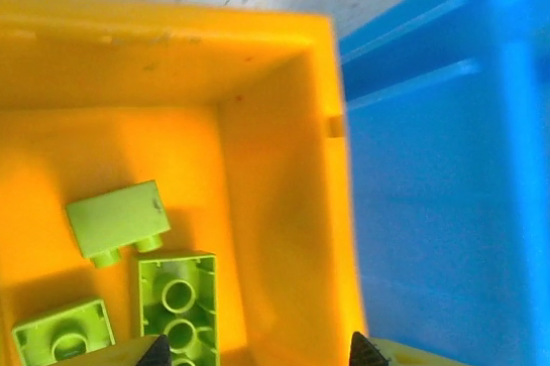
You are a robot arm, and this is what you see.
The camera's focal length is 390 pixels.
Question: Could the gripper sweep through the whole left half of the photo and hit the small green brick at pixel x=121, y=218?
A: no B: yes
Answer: B

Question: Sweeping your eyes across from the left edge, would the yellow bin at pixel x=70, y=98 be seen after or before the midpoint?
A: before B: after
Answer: A

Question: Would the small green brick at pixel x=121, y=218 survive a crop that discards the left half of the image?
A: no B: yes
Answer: A

